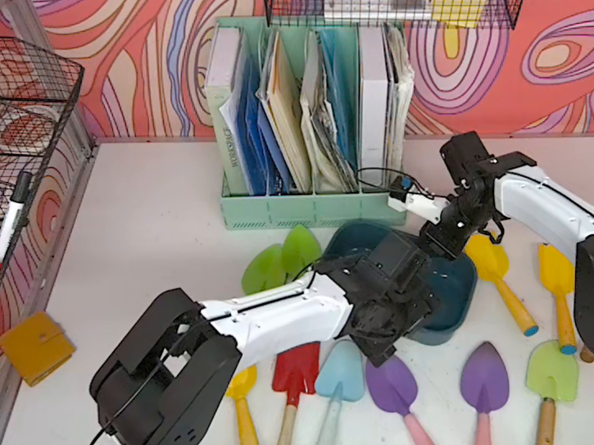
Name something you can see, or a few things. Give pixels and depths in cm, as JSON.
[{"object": "yellow sticky note block", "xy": [38, 346], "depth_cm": 94.0}]
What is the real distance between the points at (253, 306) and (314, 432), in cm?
38.4
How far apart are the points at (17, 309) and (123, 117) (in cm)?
42.2
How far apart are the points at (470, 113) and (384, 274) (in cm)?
61.1
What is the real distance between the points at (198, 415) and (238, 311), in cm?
9.1
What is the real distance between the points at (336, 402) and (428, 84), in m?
0.62
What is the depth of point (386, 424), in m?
0.86
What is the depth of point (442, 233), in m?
0.93
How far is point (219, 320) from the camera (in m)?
0.52
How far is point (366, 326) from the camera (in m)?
0.68
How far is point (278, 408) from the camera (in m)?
0.87
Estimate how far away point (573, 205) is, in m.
0.67
